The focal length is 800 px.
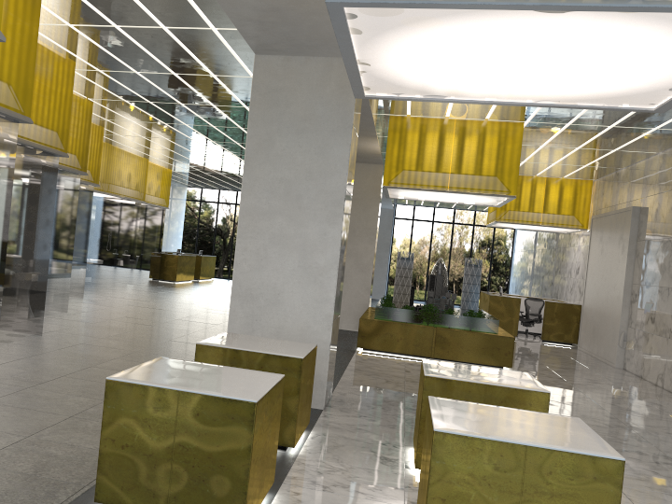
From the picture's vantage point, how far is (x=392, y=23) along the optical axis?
6229mm

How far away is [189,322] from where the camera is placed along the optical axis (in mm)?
22522

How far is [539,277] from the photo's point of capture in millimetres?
40388

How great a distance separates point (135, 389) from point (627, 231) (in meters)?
20.8

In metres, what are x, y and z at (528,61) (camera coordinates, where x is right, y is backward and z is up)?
(1.58, -7.14, 1.60)

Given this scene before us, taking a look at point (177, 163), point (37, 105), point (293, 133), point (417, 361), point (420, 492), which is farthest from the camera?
point (177, 163)

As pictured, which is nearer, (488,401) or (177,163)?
(488,401)

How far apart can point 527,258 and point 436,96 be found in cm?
3691

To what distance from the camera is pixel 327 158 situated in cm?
1238

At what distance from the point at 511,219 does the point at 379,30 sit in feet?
81.8

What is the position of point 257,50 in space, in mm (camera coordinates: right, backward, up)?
(-1203, -12239, 3089)

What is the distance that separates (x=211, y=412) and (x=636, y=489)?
19.7ft

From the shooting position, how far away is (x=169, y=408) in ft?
20.9

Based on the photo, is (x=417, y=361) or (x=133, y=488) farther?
(x=417, y=361)

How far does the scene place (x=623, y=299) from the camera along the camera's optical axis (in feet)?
79.9

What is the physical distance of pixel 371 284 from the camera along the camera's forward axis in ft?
86.9

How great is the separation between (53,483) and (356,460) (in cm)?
379

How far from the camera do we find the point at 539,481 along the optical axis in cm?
613

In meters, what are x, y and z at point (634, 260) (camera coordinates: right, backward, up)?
(8.11, -24.36, -0.25)

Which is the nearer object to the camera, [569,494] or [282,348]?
[569,494]

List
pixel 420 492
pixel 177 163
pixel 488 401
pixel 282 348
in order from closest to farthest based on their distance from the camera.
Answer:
pixel 420 492
pixel 488 401
pixel 282 348
pixel 177 163

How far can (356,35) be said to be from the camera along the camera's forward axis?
661 centimetres

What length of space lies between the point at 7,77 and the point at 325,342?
6.07 meters
